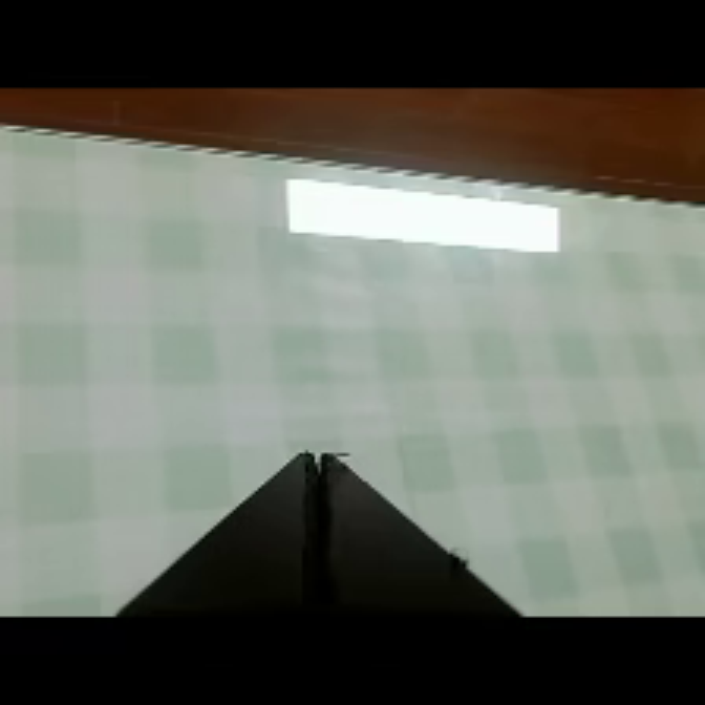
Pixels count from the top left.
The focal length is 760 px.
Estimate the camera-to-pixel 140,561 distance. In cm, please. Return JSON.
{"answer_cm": 41.2}
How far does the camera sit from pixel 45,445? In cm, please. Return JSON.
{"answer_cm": 41.7}
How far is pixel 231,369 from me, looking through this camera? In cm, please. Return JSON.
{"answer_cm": 47.8}
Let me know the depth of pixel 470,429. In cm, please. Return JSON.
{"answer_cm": 52.8}
